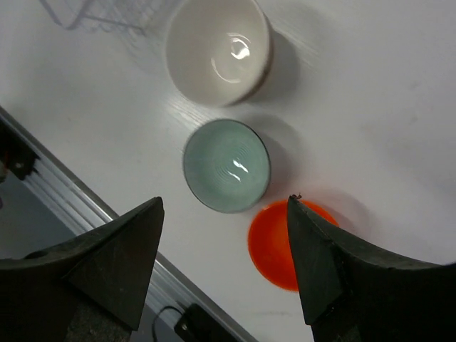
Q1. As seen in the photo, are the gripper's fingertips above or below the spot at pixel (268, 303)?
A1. above

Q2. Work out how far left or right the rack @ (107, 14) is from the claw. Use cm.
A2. left by 19 centimetres

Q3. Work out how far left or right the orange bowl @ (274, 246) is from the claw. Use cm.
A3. right by 6 centimetres

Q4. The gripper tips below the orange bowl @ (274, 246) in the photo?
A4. no

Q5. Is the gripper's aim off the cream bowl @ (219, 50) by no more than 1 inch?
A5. no

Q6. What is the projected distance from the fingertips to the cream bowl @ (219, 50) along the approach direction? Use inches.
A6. 10 inches

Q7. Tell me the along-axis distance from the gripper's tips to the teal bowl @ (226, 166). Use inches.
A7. 6 inches

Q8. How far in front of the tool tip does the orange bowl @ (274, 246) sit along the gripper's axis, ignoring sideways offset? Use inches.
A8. 3 inches

